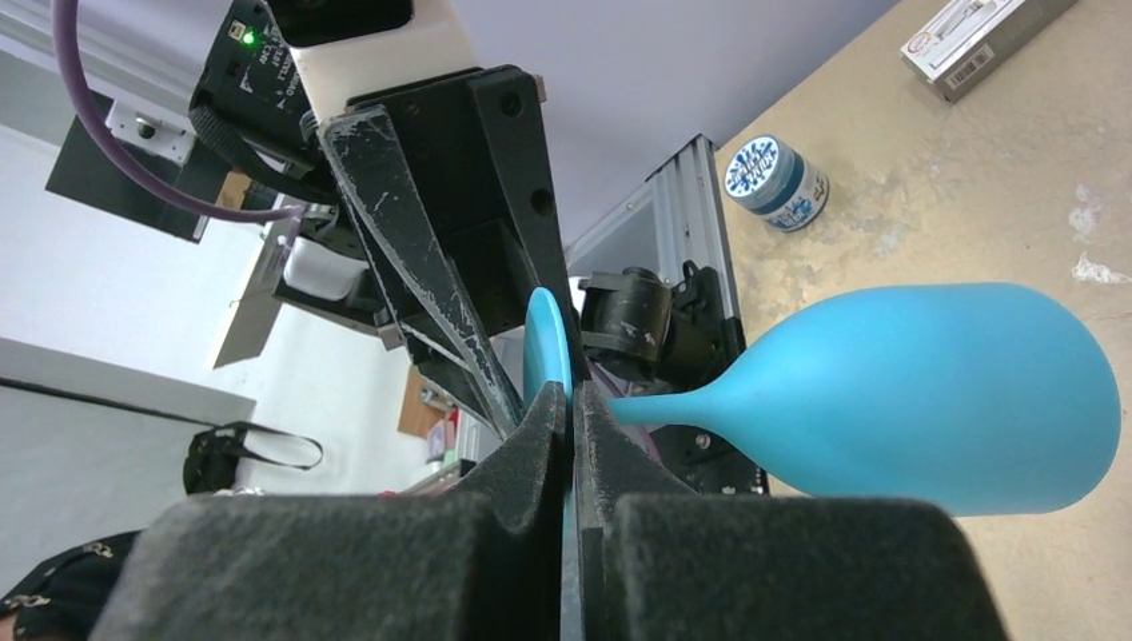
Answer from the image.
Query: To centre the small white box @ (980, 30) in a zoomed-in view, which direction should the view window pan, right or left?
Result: right
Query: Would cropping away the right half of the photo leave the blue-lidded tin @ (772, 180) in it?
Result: no
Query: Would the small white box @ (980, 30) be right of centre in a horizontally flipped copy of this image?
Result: no
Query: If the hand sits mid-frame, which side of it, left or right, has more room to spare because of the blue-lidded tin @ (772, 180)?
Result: left
